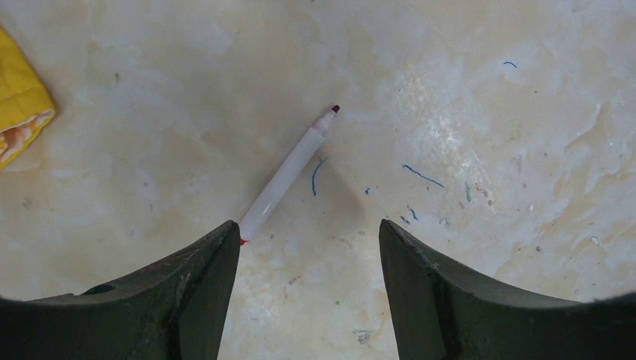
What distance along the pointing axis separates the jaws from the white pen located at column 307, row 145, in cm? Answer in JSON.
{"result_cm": 3.7}
